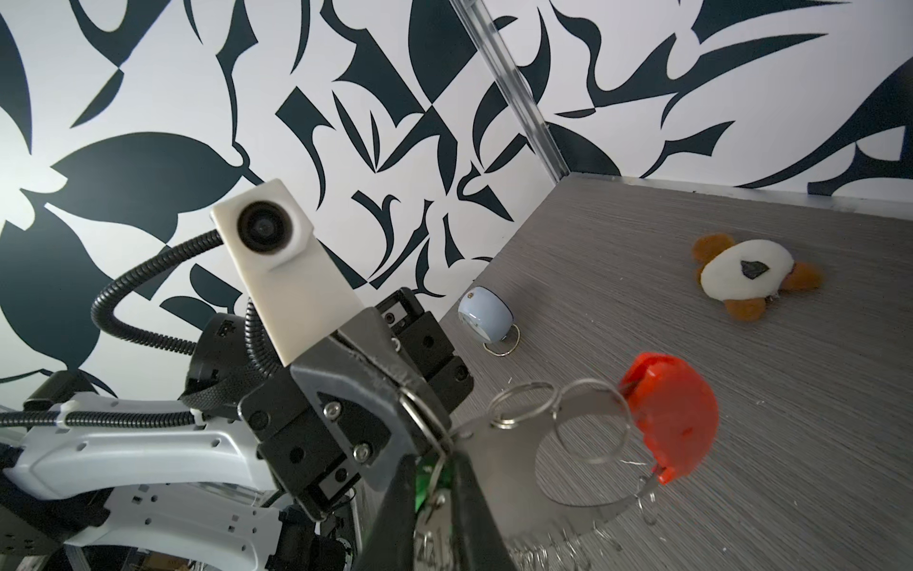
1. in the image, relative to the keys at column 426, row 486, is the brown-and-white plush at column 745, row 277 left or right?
right
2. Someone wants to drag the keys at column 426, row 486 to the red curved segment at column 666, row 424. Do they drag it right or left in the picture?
right
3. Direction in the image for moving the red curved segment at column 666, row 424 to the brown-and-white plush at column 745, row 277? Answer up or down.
up
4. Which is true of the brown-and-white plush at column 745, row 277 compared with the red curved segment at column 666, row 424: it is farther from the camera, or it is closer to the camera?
farther
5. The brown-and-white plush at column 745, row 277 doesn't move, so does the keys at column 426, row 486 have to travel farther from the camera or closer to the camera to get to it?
farther
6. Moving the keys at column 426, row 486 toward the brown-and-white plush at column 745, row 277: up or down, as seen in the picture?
up
